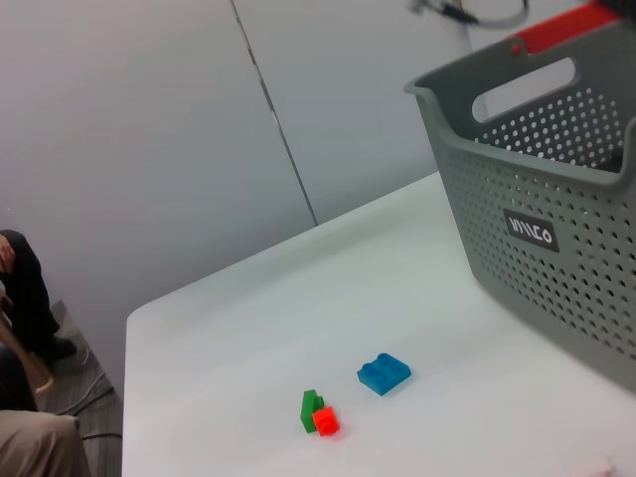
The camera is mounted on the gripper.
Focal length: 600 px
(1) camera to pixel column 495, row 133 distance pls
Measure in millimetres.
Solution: Pixel column 495, row 133 sits about 576mm away.
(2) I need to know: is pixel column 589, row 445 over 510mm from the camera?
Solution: no
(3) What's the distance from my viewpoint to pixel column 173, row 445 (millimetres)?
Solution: Somewhere near 525mm.
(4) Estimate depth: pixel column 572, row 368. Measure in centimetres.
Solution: 43.5cm, roughly.
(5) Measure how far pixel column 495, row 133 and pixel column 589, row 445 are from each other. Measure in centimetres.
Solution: Roughly 30.6cm.
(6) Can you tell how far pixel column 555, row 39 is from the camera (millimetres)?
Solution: 562mm.
